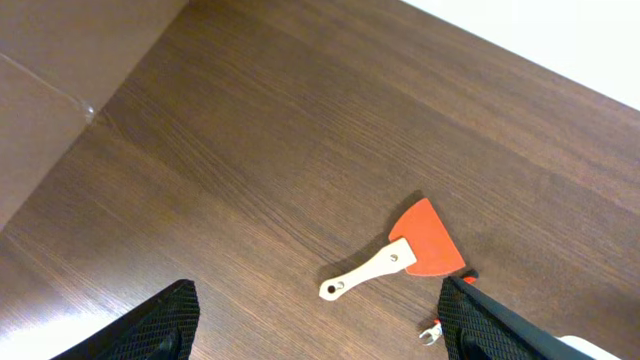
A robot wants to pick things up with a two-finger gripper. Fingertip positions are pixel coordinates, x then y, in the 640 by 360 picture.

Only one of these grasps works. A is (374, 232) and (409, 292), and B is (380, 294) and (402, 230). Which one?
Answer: A

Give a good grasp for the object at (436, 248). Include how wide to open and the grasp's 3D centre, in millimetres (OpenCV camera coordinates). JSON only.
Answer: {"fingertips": [[373, 243], [394, 281]], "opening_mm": 55, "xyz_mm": [81, 106, 424]}

